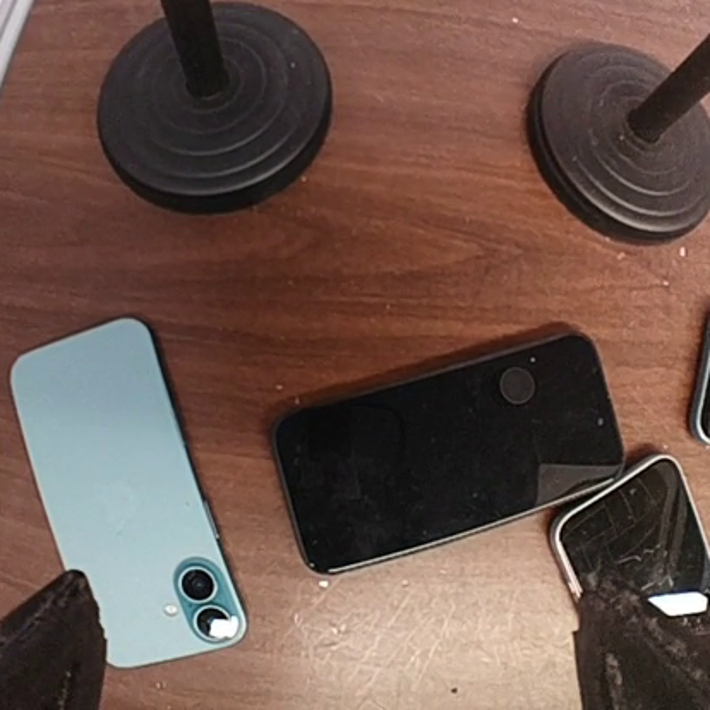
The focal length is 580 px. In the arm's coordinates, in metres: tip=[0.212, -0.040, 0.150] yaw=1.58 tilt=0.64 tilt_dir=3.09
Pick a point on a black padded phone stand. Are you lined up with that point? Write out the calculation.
Black padded phone stand: pixel (213, 105)
Going straight down, the gripper lands at: (325, 516)
Offset right in the image: about -0.052 m
Offset up in the image: about 0.173 m
Image right, in the arm's axes = (cos(yaw), sin(yaw)) = (cos(1.58), sin(1.58)) = (-0.009, 1.000)
Image up, in the arm's axes = (-sin(yaw), cos(yaw)) = (-1.000, -0.009)
Move = offset right * image right + offset up * image up = -0.052 * (-0.009, 1.000) + 0.173 * (-1.000, -0.009) = (-0.173, -0.054) m
Target = tip + move = (0.212, -0.040) + (-0.173, -0.054) = (0.039, -0.094) m
Length of the move = sqrt((-0.173)^2 + (-0.054)^2) = 0.181 m
Lined up (within 0.02 m)? 0.181 >= 0.02, so no
